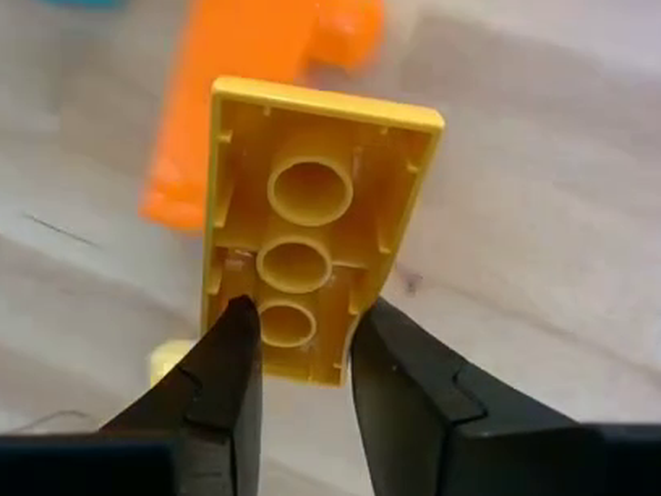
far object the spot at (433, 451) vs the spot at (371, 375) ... The spot at (371, 375)
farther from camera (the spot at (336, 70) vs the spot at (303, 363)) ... The spot at (336, 70)
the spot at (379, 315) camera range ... 0.097 m
